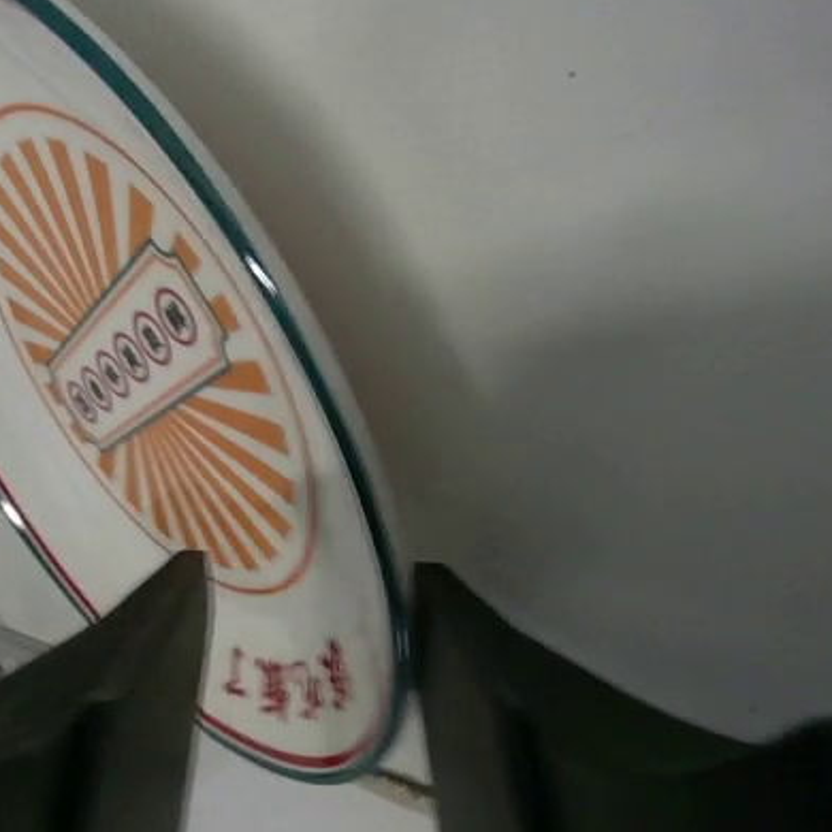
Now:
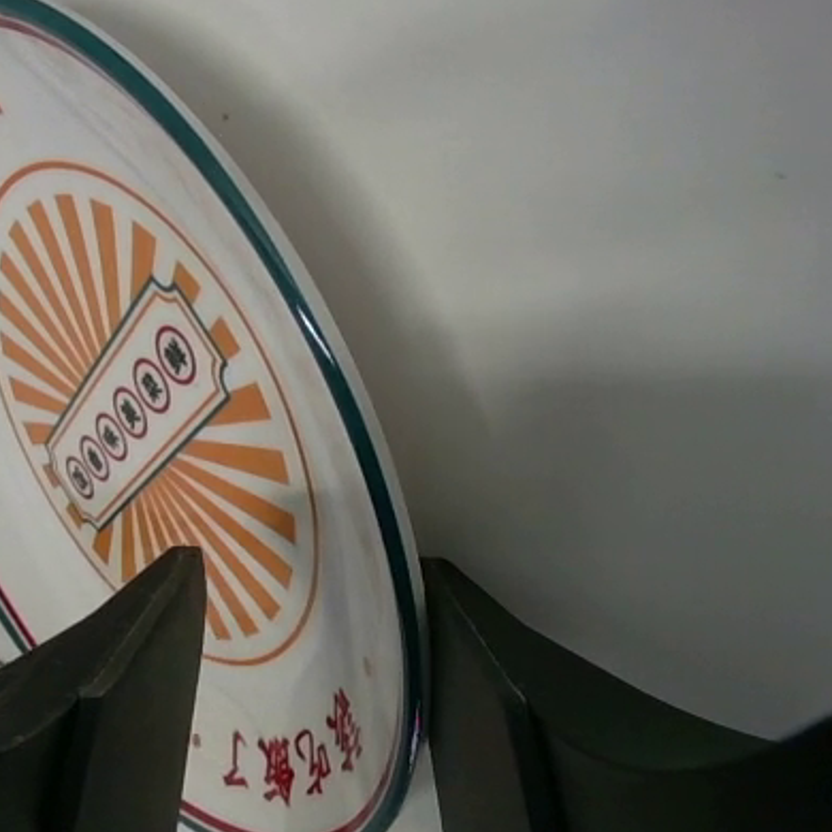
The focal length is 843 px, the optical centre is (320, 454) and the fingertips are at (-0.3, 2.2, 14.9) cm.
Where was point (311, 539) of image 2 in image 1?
[308, 504]
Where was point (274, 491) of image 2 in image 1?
[272, 457]
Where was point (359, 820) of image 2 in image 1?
[353, 752]
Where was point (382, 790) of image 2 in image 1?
[374, 732]
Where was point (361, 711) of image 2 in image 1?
[354, 663]
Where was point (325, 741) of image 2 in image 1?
[320, 676]
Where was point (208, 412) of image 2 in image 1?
[208, 375]
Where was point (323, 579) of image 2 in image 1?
[318, 541]
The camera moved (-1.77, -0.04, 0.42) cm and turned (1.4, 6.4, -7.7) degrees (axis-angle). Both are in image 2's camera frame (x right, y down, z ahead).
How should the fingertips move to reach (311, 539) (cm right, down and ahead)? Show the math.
Same point in image 1: (308, 504)
Lens distortion: small
Without the rotation = (308, 504) rotated by (-1.4, -6.4, 7.7) degrees = (205, 517)
Shift in x = 205 - 311 = -106 px
Pixels from centre = 205 - 320 = -115 px
Depth = (focal length * move right - pixels from centre * move ahead) / shift = (843 * (-1.77) - (-115) * 0.42) / (-106) = (-1492.11 - (-48.3)) / (-106) = -1443.81 / (-106) = 13.6 cm
Right of the camera = (x - centre x) * depth / focal length = (311 - 320) * 13.6 / 843 = -0.1 cm
Down from the camera = (y - centre y) * depth / focal length = (539 - 454) * 13.6 / 843 = 1.4 cm
From the fingertips = (right, down, depth) - fingertips = (-0.1, 1.4, 13.6) - (-0.3, 2.2, 14.9) = (0.2, -0.8, -1.3) cm
Is that point where the fingertips would close? maybe
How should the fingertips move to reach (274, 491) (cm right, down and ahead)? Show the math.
Same point in image 1: (272, 457)
Lens distortion: small
Without the rotation = (272, 457) rotated by (-1.4, -6.4, 7.7) degrees = (175, 465)
Shift in x = 175 - 274 = -99 px
Pixels from centre = 175 - 320 = -145 px
Depth = (focal length * move right - pixels from centre * move ahead) / shift = (843 * (-1.77) - (-145) * 0.42) / (-99) = (-1492.11 - (-60.9)) / (-99) = -1431.21 / (-99) = 14.5 cm
Right of the camera = (x - centre x) * depth / focal length = (274 - 320) * 14.5 / 843 = -0.8 cm
Down from the camera = (y - centre y) * depth / focal length = (491 - 454) * 14.5 / 843 = 0.6 cm
From the fingertips = (right, down, depth) - fingertips = (-0.8, 0.6, 14.5) - (-0.3, 2.2, 14.9) = (-0.5, -1.6, -0.4) cm
Is that point where the fingertips would close? maybe
